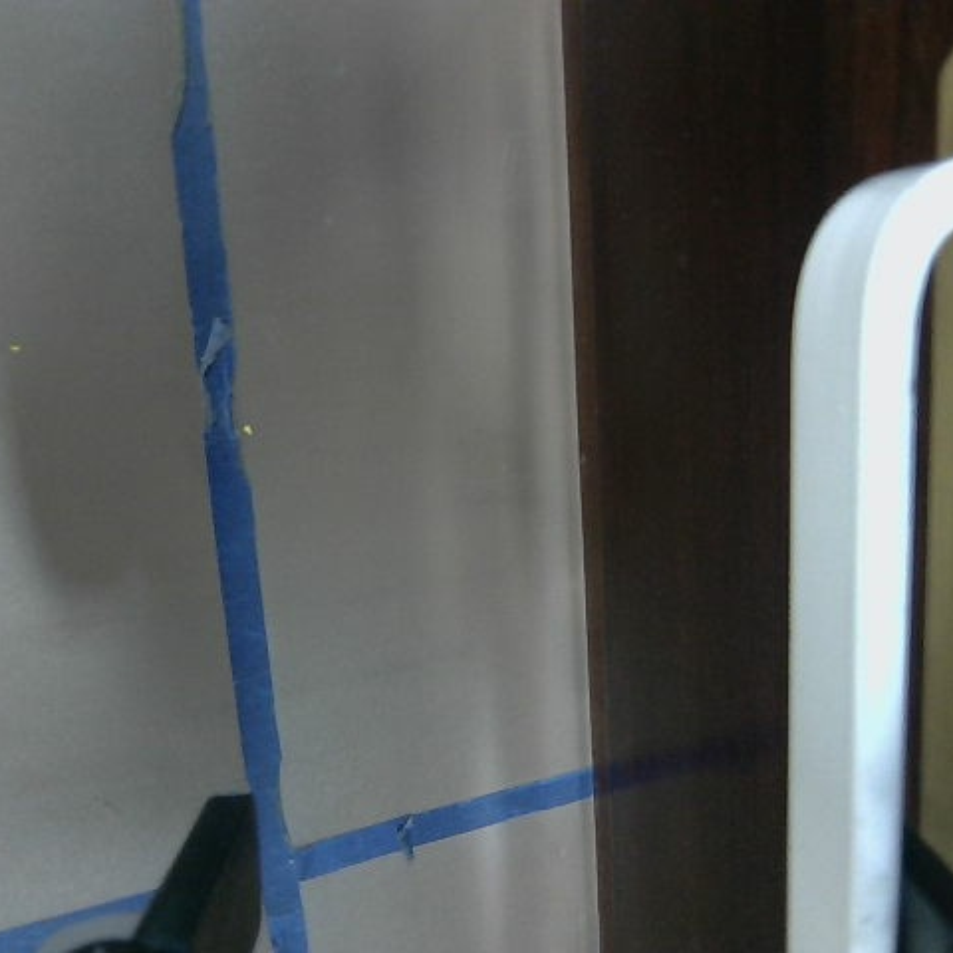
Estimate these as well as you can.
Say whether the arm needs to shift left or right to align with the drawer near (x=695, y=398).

right

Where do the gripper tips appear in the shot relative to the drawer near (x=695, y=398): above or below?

below

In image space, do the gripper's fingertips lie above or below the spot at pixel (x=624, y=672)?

below

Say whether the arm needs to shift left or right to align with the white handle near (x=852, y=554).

right

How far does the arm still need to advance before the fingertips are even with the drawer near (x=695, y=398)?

5.5 centimetres

